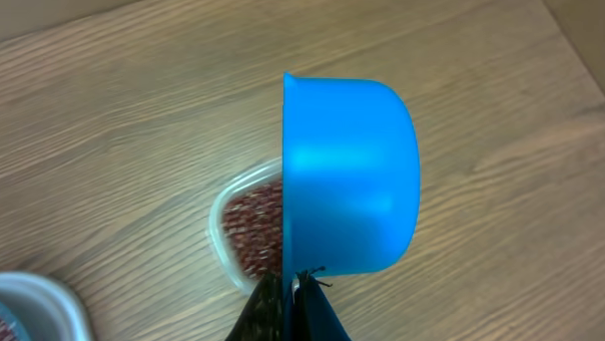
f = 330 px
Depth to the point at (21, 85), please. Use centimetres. Around 36 cm.
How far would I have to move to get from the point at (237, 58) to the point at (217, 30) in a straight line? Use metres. About 0.05 m apart.
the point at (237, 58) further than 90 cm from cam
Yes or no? No.
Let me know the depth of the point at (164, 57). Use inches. It's roughly 16 in from the lens.
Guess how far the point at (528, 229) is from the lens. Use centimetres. It's about 42 cm away.
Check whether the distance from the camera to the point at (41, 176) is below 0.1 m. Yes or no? No.
